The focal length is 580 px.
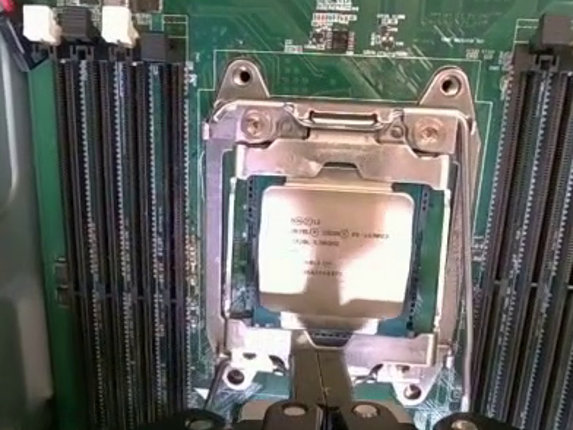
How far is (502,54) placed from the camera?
154mm

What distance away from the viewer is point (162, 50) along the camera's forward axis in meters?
0.140

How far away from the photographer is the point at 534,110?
15.3 cm

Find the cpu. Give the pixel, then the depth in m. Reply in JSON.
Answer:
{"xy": [335, 243], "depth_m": 0.163}

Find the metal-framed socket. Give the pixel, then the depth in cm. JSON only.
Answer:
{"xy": [241, 130], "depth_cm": 15.8}

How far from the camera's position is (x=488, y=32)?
15.2cm

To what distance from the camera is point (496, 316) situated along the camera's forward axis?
0.561 ft

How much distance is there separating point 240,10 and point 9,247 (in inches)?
3.75

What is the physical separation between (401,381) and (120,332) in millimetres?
90

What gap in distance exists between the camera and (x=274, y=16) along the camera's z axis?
155 mm

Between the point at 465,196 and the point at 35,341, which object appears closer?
the point at 465,196

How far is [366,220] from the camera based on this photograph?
0.160 m

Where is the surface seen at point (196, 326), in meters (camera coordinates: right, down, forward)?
(-0.029, 0.036, 0.182)

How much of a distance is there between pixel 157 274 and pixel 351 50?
8.8 cm

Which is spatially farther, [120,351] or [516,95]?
[120,351]

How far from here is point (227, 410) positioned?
191mm

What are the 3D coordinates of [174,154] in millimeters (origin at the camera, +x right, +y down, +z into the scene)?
(-32, -18, 166)

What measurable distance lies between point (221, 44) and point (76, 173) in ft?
0.184
